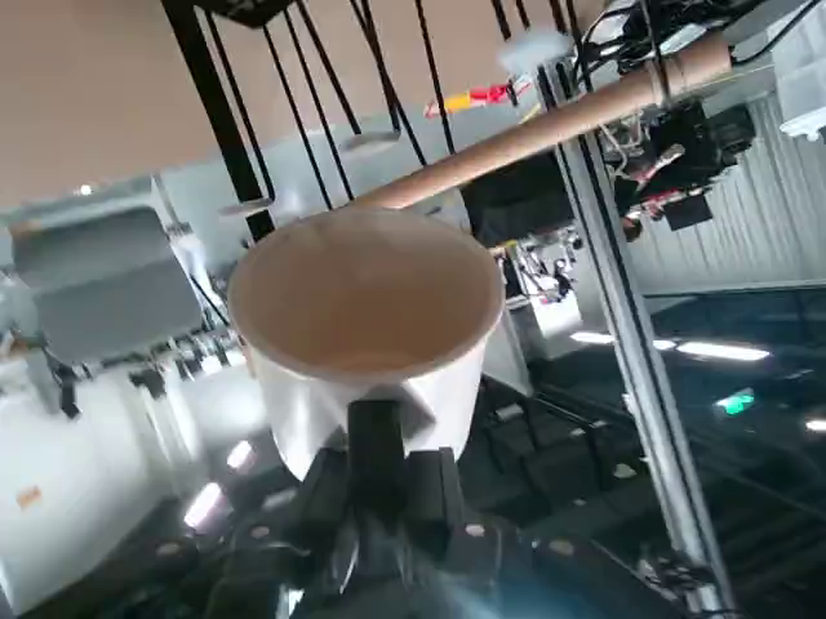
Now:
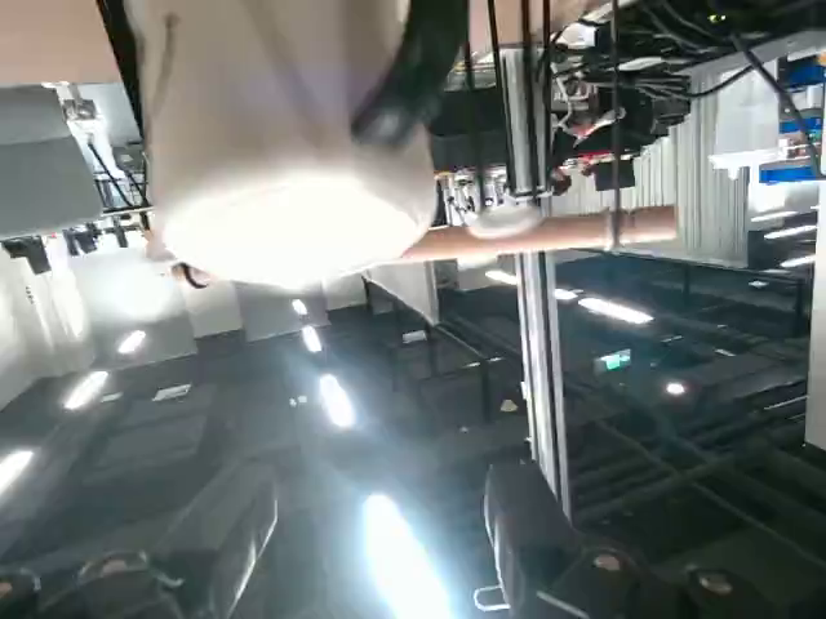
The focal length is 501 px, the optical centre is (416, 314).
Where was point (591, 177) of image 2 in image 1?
[663, 219]
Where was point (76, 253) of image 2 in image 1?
[186, 376]
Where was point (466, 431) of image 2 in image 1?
[583, 503]
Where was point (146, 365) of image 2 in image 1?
[254, 476]
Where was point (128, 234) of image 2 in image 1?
[228, 353]
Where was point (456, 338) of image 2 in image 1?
[554, 406]
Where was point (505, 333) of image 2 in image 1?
[605, 396]
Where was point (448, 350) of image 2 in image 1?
[547, 422]
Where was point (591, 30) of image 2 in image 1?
[620, 19]
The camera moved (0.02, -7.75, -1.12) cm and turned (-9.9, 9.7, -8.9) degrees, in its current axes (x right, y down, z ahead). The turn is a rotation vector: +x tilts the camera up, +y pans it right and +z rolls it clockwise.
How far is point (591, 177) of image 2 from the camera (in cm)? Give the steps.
Match in image 1: (663, 219)
Lens distortion: small
With the camera's turn undone = (663, 219) rotated by (9.9, -9.7, 8.9) degrees = (590, 168)
Disparity in y = 168 - 177 = -9 px, too small to triangulate
Depth: about 609.4 cm
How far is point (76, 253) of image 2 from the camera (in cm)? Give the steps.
Match in image 1: (186, 376)
Lens distortion: small
With the camera's turn undone = (186, 376) rotated by (9.9, -9.7, 8.9) degrees = (73, 244)
Disparity in y = 244 - 253 = -9 px, too small to triangulate
Depth: about 633.1 cm
